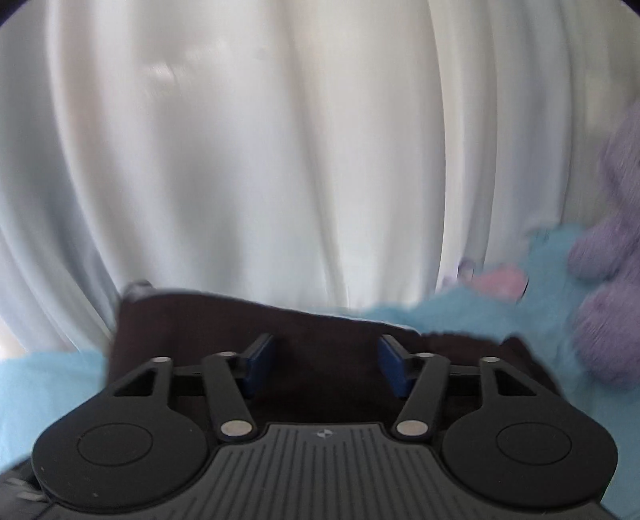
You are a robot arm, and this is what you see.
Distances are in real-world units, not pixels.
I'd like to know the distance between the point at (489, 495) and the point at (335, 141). 375 mm
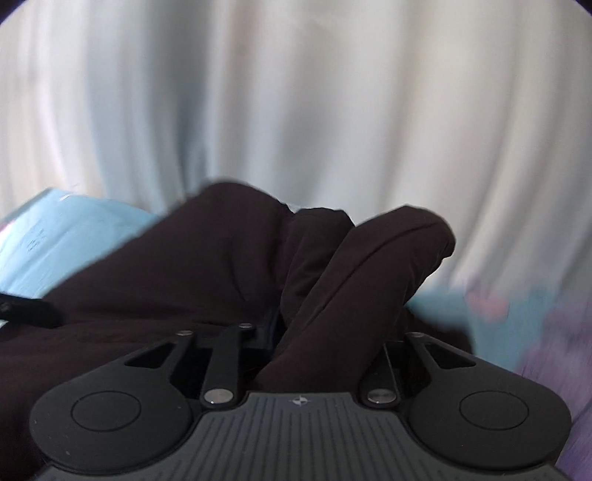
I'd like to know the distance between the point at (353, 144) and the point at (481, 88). 244 mm
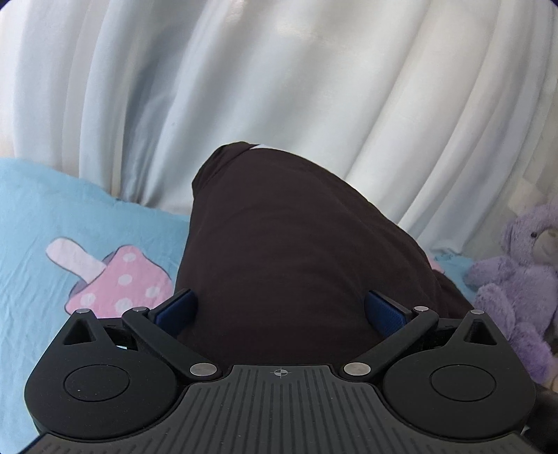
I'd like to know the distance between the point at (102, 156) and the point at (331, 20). 419 mm
